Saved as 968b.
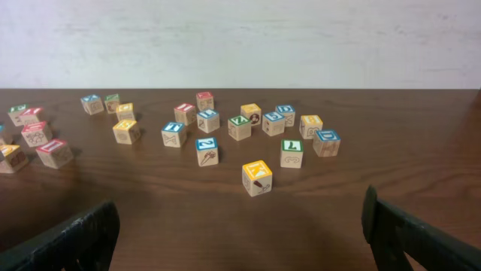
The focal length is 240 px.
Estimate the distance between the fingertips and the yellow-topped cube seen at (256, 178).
20.8 centimeters.
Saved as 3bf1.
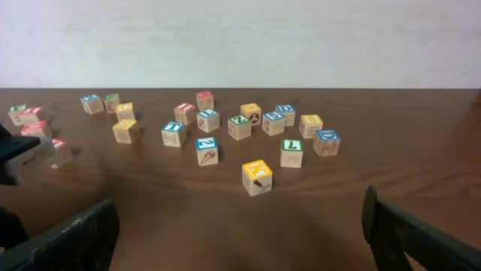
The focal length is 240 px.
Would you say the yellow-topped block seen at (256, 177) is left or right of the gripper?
Right.
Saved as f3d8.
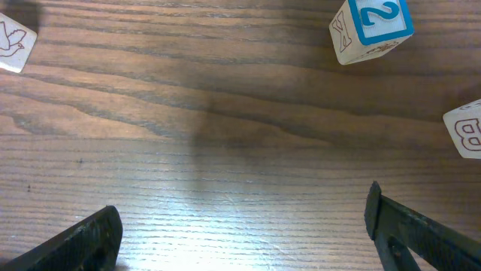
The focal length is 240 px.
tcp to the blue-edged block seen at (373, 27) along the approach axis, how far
7.0 centimeters.
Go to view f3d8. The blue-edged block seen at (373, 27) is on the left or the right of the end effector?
Right.
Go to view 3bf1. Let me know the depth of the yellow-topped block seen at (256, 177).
30.2 centimeters.
